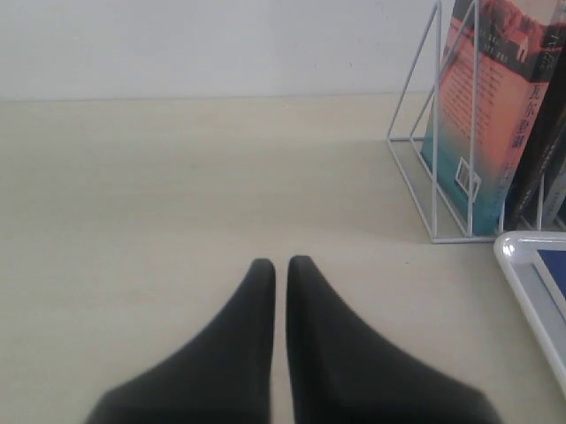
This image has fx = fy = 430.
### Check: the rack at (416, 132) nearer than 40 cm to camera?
No

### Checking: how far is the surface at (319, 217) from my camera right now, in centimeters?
About 43.1 cm

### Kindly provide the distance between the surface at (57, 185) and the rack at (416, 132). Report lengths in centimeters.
About 43.8 cm

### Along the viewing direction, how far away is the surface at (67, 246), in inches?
About 15.7 in

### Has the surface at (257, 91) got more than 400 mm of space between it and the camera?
Yes

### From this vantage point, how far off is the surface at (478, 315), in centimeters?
About 33.3 cm

